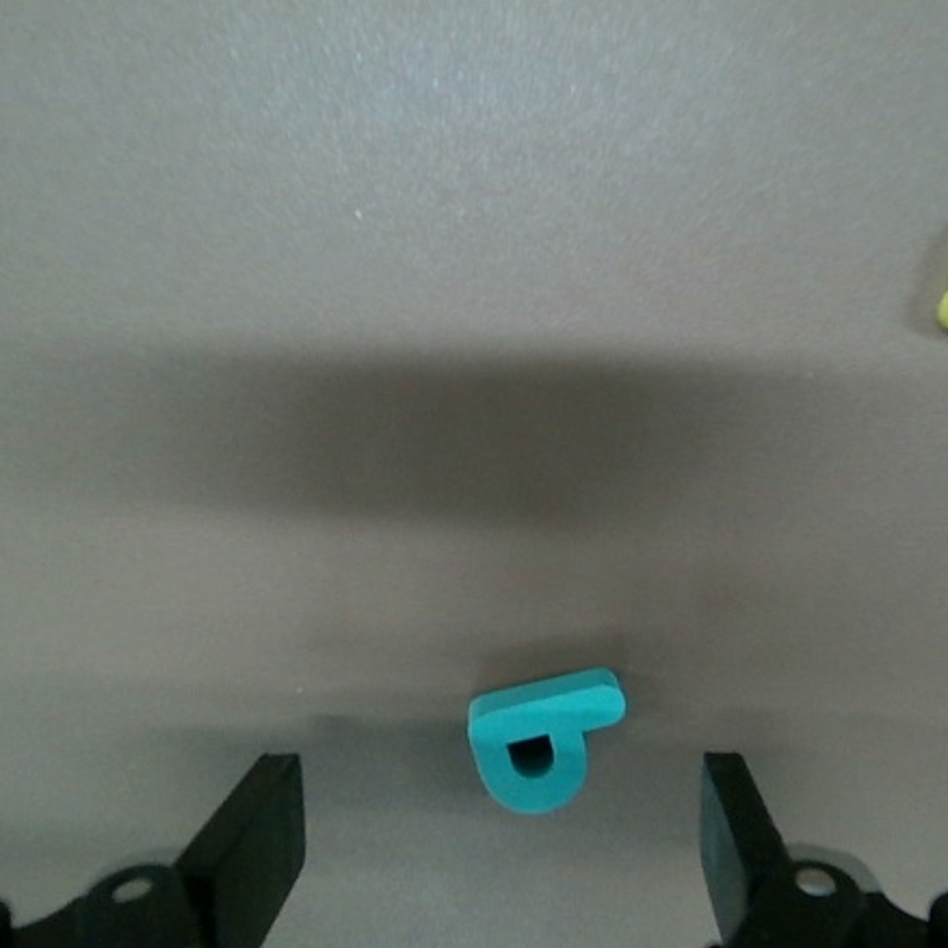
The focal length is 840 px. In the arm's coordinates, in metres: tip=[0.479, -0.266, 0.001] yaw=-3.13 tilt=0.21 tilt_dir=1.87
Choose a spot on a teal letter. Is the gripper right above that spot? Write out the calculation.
Teal letter: at (546, 741)
Going straight down, the gripper lands at: (501, 783)
Gap right in the picture ≈ 0.010 m
Gap up in the picture ≈ 0.005 m
Picture right, in the arm's axes = (cos(yaw), sin(yaw)) = (cos(-3.13), sin(-3.13)) = (-1.000, -0.012)
Picture up, in the arm's axes = (-sin(yaw), cos(yaw)) = (0.012, -1.000)
Move = gap right * picture right + gap up * picture up = 0.010 * (-1.000, -0.012) + 0.005 * (0.012, -1.000) = (-0.010, -0.005) m
Target = tip + move = (0.479, -0.266) + (-0.010, -0.005) = (0.469, -0.271) m
Distance to move = sqrt((-0.010)^2 + (-0.005)^2) = 0.011 m
Lined up (within 0.02 m)? 0.011 < 0.02, so yes
